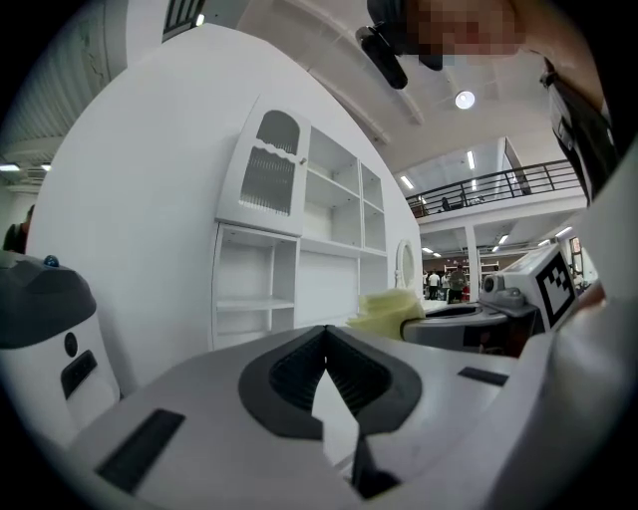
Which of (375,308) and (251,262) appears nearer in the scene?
(375,308)

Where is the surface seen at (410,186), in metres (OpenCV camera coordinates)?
(3.362, -2.559, 4.843)

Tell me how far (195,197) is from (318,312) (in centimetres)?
89.6

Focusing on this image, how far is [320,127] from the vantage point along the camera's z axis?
105.0cm

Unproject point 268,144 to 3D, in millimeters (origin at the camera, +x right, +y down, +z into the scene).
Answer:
(-199, -427, 489)

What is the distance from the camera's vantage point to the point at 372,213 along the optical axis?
1.03 metres

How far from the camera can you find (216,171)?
58.9cm

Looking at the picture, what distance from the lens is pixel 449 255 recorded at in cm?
628.0

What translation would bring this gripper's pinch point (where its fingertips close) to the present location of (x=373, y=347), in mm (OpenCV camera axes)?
(22, -2, -36)

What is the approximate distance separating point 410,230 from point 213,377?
8.248 feet

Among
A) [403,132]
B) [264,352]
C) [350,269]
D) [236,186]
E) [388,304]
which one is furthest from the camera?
[403,132]

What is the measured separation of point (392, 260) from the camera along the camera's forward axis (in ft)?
5.03

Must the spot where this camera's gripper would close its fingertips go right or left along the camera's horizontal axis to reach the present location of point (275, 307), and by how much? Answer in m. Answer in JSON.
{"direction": "left", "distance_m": 0.159}

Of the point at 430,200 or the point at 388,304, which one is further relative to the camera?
the point at 430,200

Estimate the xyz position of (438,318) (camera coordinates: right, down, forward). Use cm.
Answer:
(12.8, 6.9, 13.1)

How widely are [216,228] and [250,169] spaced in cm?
23.1

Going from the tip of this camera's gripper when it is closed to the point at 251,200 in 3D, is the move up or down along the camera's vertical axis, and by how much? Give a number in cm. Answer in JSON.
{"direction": "up", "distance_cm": 22.9}

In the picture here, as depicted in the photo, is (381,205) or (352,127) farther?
(352,127)

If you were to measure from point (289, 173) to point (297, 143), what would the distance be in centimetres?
17.9

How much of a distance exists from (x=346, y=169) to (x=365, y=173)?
0.16 m

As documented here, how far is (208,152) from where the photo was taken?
1.837 feet

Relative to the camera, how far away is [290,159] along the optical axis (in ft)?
1.79

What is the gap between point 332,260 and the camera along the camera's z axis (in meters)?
1.02

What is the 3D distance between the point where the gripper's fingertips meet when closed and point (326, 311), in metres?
0.89

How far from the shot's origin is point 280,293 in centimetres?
62.0

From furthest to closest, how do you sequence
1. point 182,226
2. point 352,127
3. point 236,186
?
point 352,127
point 182,226
point 236,186

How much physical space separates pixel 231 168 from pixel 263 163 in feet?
0.39
